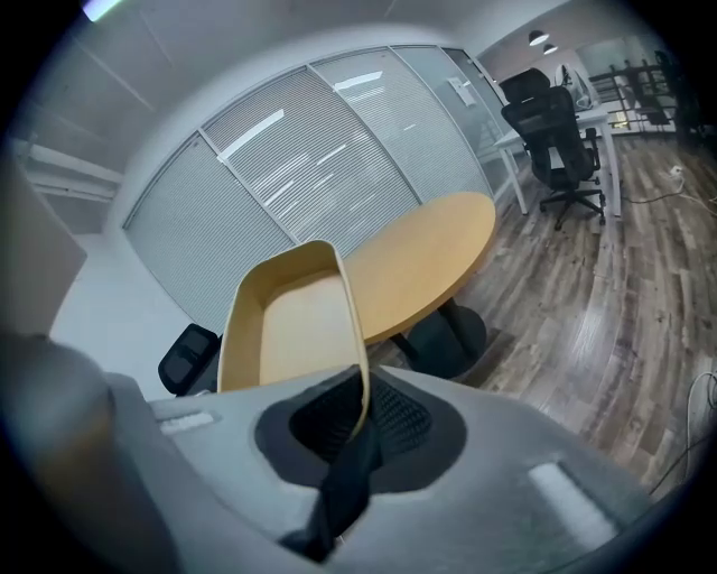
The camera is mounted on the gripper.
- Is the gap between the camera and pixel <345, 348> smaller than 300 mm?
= Yes
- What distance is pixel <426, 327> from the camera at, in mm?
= 1221
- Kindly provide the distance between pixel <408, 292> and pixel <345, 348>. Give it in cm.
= 34.5
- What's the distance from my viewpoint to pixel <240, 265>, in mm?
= 1214
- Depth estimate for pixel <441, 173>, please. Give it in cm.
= 160.7
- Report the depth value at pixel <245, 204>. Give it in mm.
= 1132
